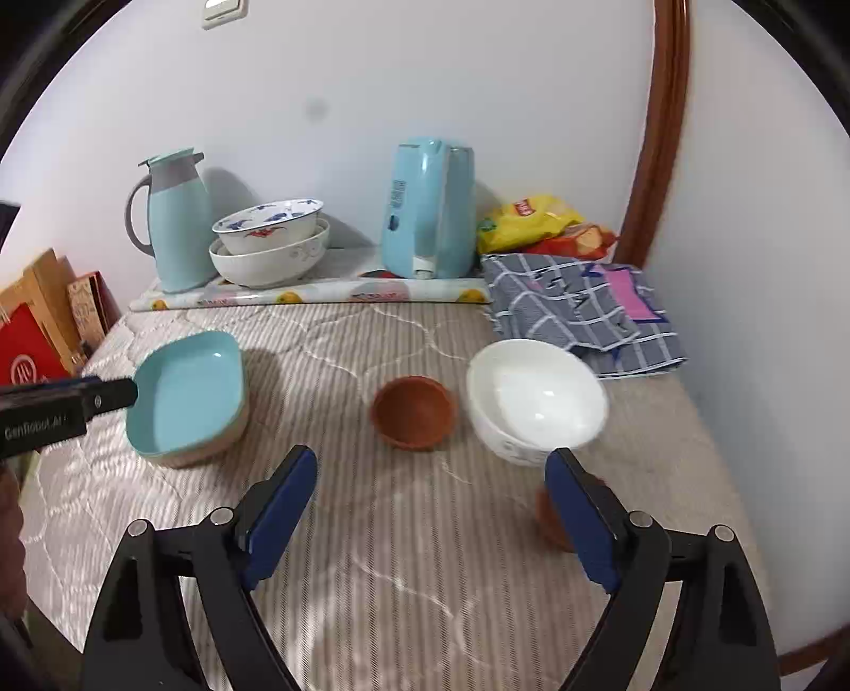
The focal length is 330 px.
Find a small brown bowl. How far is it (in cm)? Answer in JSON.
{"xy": [411, 411], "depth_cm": 29.2}
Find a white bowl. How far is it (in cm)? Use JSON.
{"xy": [532, 399], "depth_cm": 29.5}
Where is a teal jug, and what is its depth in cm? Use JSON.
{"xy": [181, 234], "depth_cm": 37.9}
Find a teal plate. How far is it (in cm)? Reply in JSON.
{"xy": [190, 404], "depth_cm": 26.5}
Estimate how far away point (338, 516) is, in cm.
22.5
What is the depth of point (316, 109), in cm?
39.5
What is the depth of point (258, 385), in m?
0.312
